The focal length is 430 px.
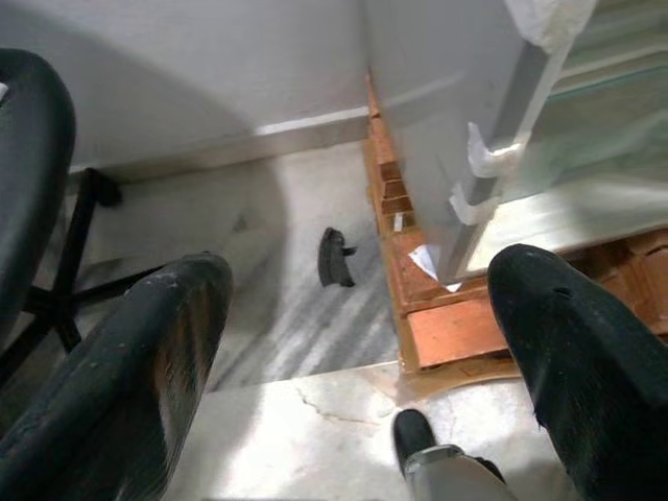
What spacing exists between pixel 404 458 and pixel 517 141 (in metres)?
0.568

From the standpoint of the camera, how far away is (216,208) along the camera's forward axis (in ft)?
2.972

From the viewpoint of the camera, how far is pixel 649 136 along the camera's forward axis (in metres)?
0.504

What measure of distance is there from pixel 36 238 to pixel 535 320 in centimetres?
52.7

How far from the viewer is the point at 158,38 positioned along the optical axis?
655 mm

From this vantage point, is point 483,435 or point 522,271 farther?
point 483,435

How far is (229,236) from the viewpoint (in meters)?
0.883

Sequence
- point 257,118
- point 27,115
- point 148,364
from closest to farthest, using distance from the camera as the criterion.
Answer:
point 148,364 → point 27,115 → point 257,118

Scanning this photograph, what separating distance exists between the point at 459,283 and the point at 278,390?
0.389 metres

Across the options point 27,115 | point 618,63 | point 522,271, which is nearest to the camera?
point 522,271

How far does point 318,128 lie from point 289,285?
0.329 meters

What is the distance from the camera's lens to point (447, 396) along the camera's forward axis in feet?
2.341

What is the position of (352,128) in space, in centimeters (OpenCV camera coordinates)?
(2.5, -25.8, 89.8)

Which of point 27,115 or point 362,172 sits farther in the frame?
point 362,172

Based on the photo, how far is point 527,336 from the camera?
8.3 cm

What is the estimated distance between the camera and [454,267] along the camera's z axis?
502mm

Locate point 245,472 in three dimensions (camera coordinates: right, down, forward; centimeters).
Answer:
(-15.9, 37.2, 71.2)

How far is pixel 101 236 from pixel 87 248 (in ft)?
0.129

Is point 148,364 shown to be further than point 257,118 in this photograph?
No

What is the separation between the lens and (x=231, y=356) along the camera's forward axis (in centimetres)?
79.4

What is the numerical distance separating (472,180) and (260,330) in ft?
1.955

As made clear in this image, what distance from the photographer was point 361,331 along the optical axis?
2.574 feet

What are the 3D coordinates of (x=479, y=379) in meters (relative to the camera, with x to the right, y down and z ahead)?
(0.217, 0.200, 0.663)
